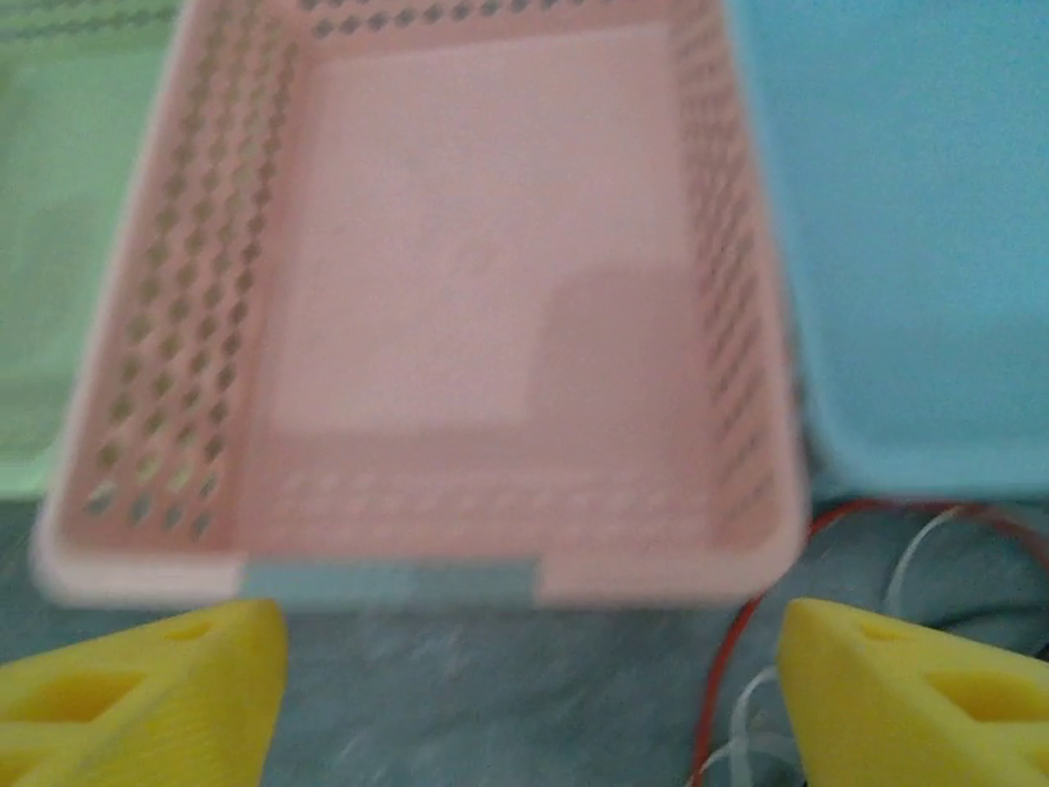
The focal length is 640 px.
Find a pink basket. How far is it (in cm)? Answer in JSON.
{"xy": [443, 310], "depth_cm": 28.1}
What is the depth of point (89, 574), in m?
0.173
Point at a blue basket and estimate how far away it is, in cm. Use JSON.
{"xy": [902, 110], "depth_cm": 28.1}
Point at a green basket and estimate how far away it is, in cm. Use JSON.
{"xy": [82, 61], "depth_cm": 38.2}
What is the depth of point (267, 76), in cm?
29.7
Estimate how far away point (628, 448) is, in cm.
24.8
